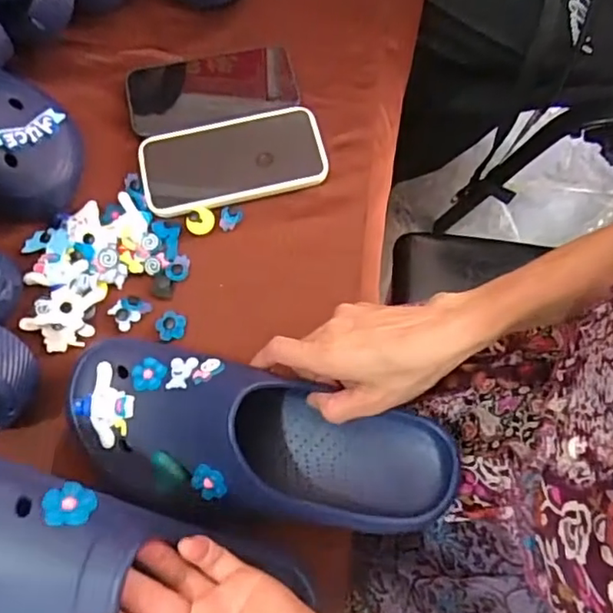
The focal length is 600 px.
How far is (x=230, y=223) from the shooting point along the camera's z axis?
0.54m

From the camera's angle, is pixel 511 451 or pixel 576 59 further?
pixel 576 59

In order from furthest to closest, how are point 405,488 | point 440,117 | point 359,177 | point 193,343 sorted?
point 440,117, point 359,177, point 193,343, point 405,488

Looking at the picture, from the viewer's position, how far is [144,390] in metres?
0.42

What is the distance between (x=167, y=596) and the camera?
30.3 centimetres

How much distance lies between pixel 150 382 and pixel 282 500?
125 mm

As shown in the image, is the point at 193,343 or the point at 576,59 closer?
the point at 193,343

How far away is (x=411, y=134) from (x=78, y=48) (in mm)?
468

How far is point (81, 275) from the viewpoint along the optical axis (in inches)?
20.11

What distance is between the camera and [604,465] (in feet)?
1.06

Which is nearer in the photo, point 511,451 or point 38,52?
point 511,451

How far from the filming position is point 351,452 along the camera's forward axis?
0.45 metres

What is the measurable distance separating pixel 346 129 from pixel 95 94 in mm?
254

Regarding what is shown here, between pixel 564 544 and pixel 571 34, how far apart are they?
2.166ft

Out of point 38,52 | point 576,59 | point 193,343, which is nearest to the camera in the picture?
point 193,343

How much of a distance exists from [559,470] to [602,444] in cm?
3.4

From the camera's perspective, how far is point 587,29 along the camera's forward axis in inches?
28.99

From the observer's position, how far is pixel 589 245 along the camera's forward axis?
434 millimetres

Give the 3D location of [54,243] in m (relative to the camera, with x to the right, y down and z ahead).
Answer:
(-0.216, -0.054, 0.510)

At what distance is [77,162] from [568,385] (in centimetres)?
44.4

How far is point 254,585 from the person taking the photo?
12.17 inches

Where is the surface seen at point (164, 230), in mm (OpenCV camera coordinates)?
(-126, -68, 530)

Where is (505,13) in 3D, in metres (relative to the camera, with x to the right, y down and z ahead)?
(0.254, -0.374, 0.760)
